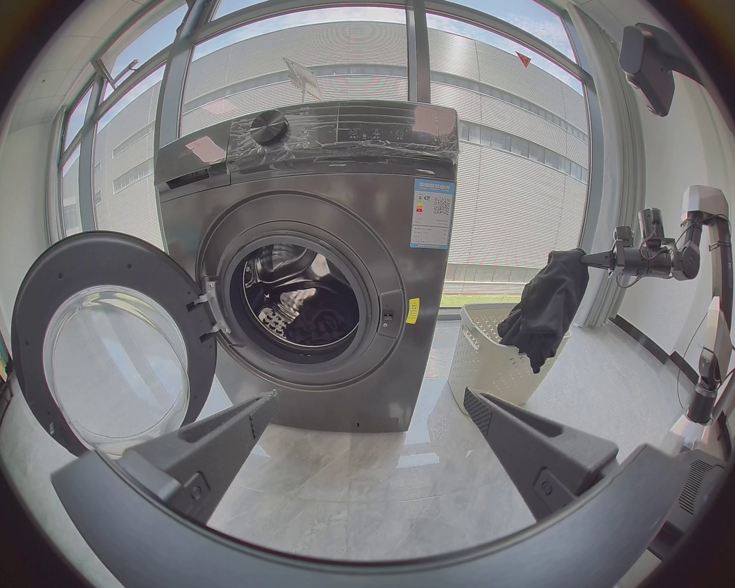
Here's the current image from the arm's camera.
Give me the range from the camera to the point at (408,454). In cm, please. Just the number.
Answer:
51.0
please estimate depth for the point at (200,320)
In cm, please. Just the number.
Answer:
33.9
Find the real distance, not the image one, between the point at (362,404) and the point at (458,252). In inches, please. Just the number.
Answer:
39.5
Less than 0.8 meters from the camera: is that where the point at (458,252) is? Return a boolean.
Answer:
False
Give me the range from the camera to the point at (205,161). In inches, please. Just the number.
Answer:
9.6
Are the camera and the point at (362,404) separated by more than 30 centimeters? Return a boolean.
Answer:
True
